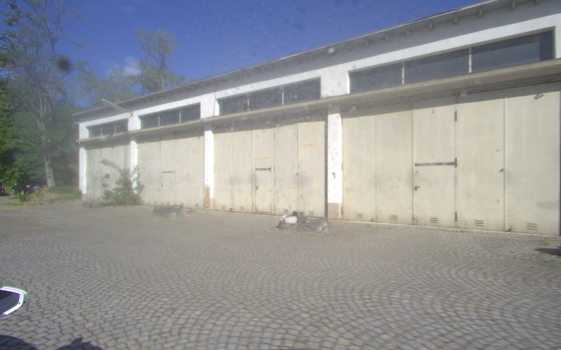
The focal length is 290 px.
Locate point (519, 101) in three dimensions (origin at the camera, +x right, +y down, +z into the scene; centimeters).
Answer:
(596, -190, 716)

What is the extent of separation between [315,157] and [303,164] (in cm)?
53

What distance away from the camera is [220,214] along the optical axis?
1206 cm

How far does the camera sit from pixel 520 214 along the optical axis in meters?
7.14

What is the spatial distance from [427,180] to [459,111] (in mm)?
1967

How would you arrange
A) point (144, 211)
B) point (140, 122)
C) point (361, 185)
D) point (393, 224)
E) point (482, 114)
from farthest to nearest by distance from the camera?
point (140, 122)
point (144, 211)
point (361, 185)
point (393, 224)
point (482, 114)

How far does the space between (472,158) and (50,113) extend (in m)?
29.8

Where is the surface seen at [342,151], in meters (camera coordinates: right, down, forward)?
(2.08, -0.92, 9.63)

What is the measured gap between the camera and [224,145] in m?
12.5

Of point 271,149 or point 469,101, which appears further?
point 271,149

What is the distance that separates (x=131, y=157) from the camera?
1622 centimetres

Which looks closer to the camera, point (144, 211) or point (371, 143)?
point (371, 143)

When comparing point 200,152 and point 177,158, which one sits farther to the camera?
point 177,158

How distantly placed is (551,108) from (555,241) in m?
3.03

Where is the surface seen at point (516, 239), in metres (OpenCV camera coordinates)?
(5.56, 1.33, 6.77)

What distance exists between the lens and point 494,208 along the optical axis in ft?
24.4

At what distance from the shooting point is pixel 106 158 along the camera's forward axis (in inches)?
593

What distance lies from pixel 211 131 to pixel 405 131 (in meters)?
8.09

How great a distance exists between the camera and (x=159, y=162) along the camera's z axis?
15037 mm

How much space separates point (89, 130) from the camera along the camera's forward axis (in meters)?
19.2

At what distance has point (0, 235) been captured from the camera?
7.84m

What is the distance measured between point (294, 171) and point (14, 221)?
10.2 metres

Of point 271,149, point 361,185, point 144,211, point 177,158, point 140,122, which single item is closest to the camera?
point 361,185
